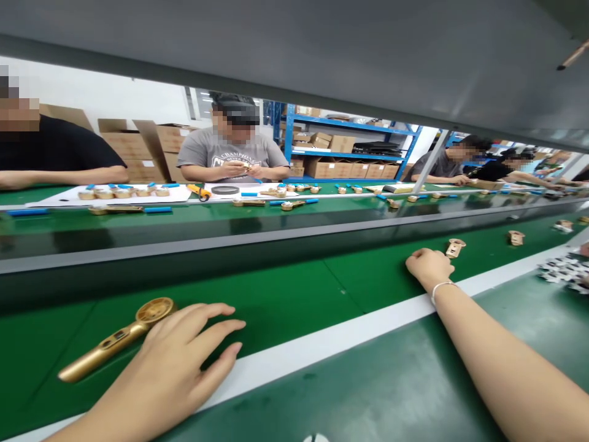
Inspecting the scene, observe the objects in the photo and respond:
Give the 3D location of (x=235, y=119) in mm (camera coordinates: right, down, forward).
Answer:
(-288, -667, 971)

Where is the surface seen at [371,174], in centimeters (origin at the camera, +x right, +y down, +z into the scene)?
(122.1, -98.5, 289.8)

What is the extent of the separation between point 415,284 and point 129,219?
2.768ft

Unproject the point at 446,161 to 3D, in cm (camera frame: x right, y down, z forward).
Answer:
(135.9, -70.8, 155.7)

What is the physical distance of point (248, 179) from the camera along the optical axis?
109.7 cm

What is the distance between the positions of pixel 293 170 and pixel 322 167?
0.396m

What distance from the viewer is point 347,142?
2.421 meters

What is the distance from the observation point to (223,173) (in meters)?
0.908

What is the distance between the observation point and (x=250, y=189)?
90.2 cm

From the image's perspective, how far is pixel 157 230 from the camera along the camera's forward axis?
0.654 metres

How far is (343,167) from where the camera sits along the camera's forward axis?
2628 mm

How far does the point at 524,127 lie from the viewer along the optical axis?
42.93 inches

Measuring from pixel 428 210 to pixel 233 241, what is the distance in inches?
73.76

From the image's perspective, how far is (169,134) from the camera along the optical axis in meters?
1.832

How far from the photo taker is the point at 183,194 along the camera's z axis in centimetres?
81.9
